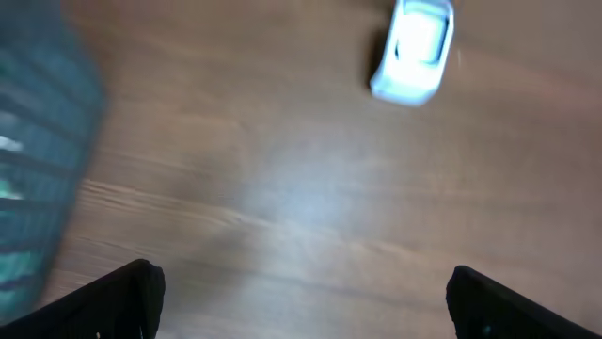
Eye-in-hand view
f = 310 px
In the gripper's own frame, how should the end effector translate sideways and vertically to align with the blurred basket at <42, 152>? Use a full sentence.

Move the gripper 23.5 cm to the left and 3.4 cm down.

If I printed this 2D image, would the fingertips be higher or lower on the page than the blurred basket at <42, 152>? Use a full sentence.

The fingertips are lower in the 2D image.

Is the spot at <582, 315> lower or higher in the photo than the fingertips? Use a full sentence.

In the photo, the spot at <582, 315> appears lower than the fingertips.

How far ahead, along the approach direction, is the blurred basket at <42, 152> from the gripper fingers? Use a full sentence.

To be level with the blurred basket at <42, 152>, the gripper must still advance 18.2 cm.

